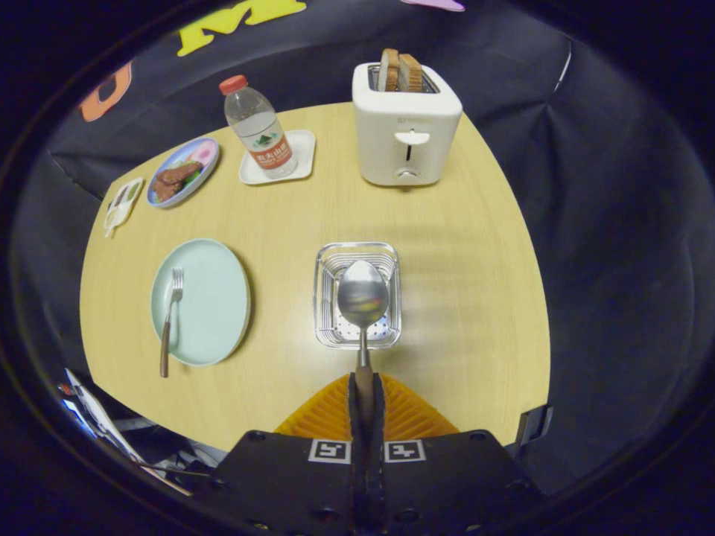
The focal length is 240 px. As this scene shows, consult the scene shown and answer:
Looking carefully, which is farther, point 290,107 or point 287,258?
point 290,107

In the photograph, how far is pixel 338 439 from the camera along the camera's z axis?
67mm

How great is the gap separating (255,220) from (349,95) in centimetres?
47.7

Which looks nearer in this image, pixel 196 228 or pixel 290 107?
pixel 196 228

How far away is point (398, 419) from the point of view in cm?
8.2

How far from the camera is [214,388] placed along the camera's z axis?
0.871 feet

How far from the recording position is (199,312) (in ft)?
0.99

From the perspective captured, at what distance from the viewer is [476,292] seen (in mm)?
287

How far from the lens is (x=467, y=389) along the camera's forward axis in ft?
0.80

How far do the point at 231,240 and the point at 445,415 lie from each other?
0.42m

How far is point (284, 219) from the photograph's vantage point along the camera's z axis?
1.129 ft

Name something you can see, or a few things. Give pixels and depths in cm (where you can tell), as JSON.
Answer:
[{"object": "water bottle", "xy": [256, 128]}, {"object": "toaster", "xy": [407, 124], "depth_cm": 20.7}]

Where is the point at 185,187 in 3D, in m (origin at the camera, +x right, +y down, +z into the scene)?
(-0.362, -0.195, 0.375)

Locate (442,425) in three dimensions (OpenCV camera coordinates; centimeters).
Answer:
(3.4, 7.4, 7.3)

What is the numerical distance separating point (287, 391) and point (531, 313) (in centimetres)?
35.7

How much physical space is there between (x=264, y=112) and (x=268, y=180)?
0.16m

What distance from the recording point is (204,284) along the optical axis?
314 millimetres

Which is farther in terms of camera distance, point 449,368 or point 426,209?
point 426,209
